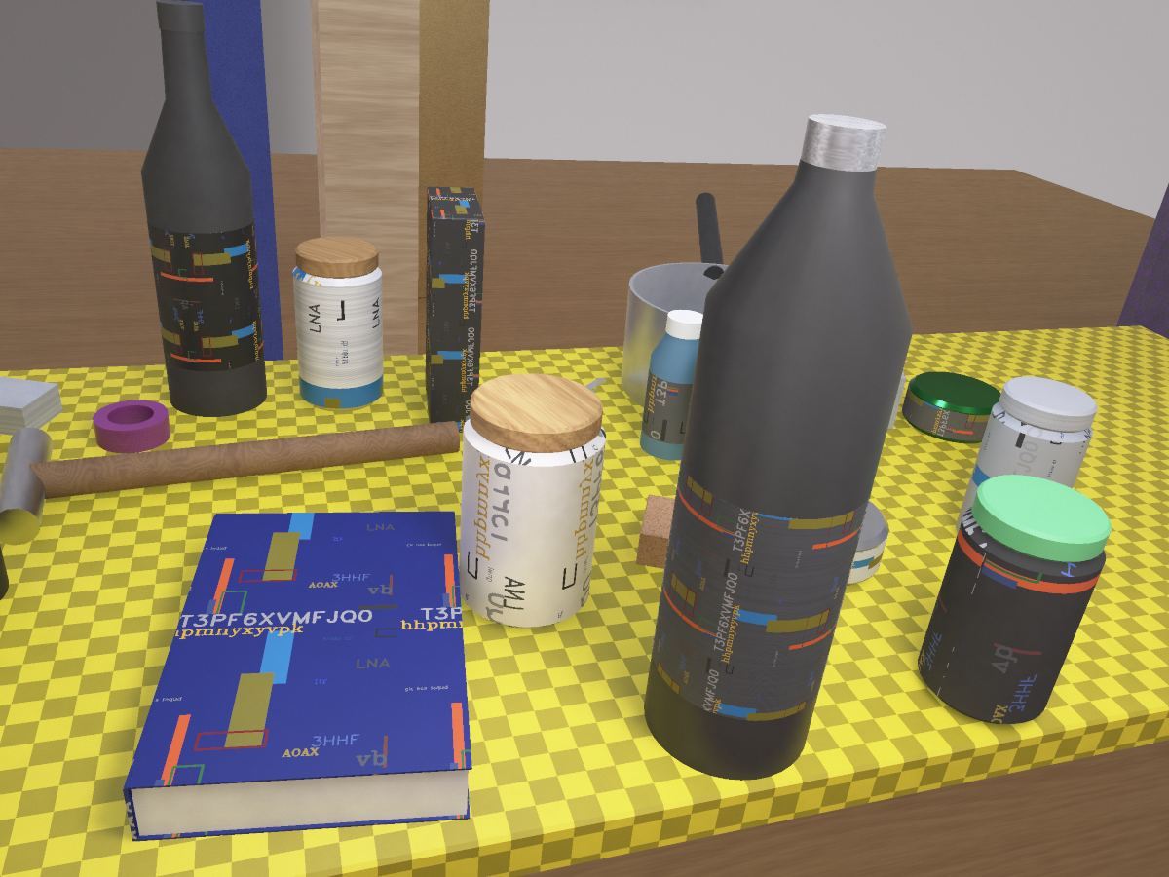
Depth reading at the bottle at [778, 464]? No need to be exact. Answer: about 40 cm
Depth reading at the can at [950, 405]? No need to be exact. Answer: about 83 cm
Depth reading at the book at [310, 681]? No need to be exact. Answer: about 47 cm
